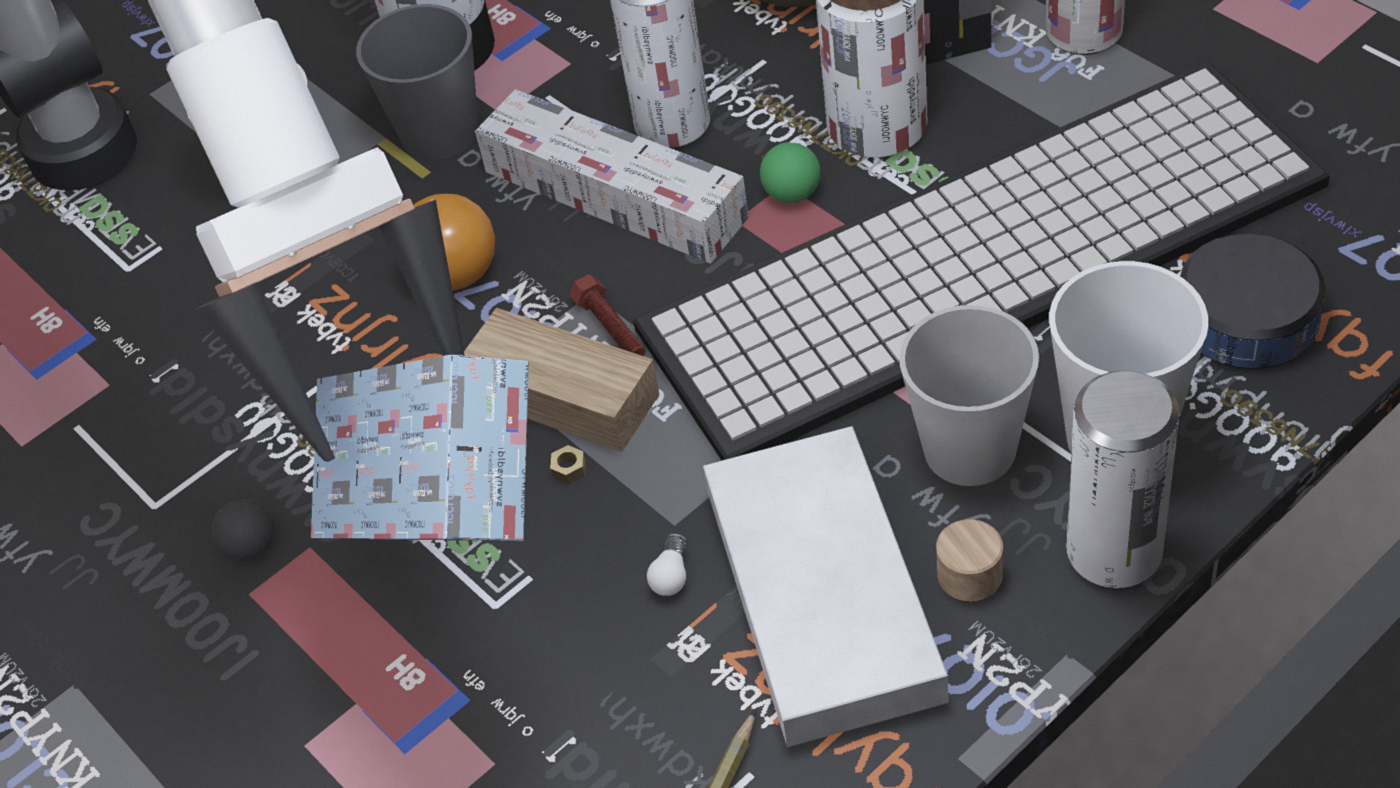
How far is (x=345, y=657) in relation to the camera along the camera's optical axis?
1138mm

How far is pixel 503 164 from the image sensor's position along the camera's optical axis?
4.444 ft

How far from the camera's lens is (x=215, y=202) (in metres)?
1.388

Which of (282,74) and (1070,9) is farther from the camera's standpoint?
(1070,9)

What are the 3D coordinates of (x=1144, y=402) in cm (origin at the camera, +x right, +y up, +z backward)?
(22.7, -0.4, -102.0)

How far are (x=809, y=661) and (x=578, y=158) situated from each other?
412mm

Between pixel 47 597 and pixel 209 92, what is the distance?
0.395 meters

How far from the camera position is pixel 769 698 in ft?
3.576

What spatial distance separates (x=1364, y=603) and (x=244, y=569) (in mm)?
685

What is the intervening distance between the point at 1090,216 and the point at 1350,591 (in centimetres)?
55.8

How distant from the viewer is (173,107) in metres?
1.456

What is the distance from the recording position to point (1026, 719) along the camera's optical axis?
1064 mm

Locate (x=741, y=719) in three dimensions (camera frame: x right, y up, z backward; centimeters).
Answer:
(2.3, -17.7, -108.4)

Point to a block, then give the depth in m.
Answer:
(573, 378), 1.205 m

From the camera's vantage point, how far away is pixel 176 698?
113.3 centimetres

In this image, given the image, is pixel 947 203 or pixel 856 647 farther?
pixel 947 203

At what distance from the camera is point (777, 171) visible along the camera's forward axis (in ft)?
4.253

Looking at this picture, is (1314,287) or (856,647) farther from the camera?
(1314,287)

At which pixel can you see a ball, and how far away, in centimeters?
(790,172), 129.4 centimeters
